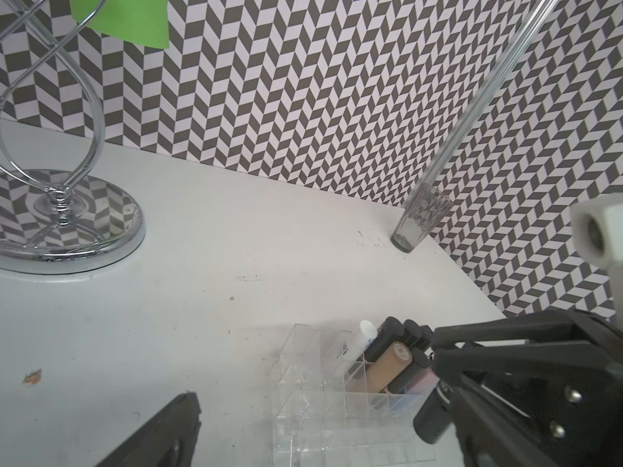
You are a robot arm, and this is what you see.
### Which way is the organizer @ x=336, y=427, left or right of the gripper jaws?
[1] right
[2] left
1

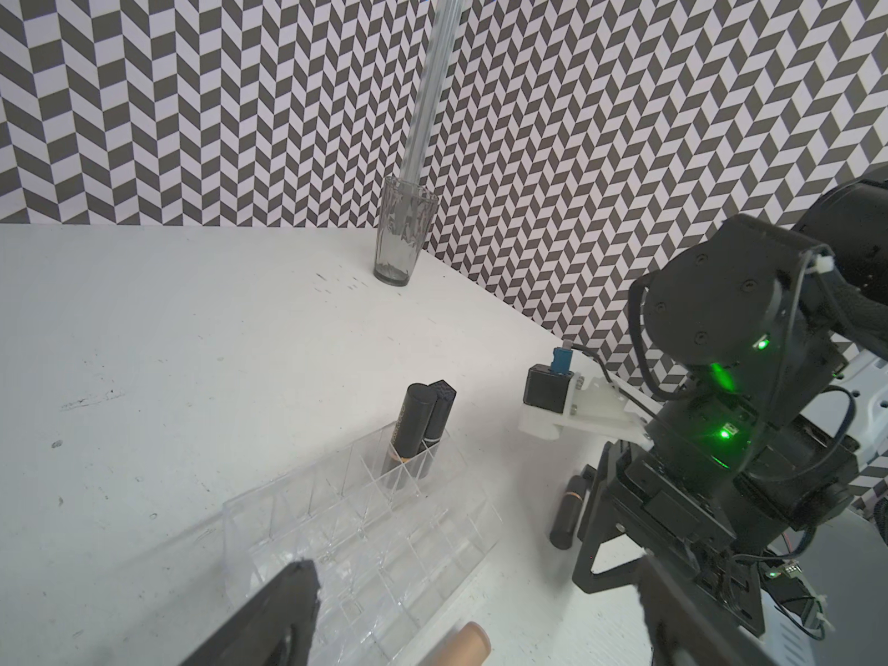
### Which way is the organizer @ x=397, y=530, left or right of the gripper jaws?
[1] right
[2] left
2

